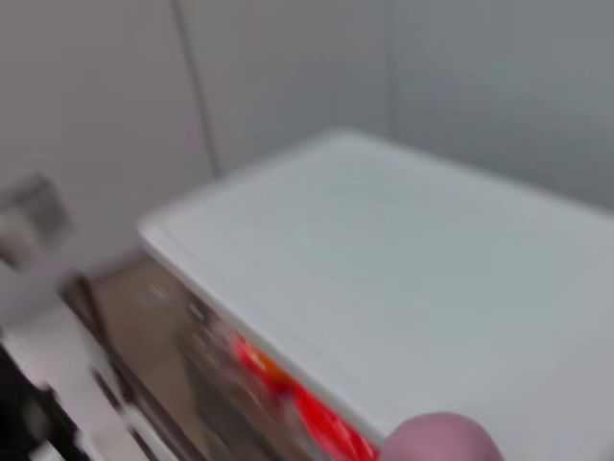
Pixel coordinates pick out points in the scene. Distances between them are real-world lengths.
<question>Distance, pixel (111, 433) to pixel (247, 24)?</question>
<answer>47.6 centimetres.</answer>
<question>Say whether pixel (259, 303) sits closer to the lens than pixel (151, 162) does. Answer yes or no.</question>
<answer>Yes.</answer>
<question>How far does the camera sit from pixel (111, 433)?</question>
<answer>57.4 centimetres.</answer>
<question>Which has the lower depth value, pixel (538, 379) or pixel (97, 248)?</question>
<answer>Pixel (538, 379).</answer>
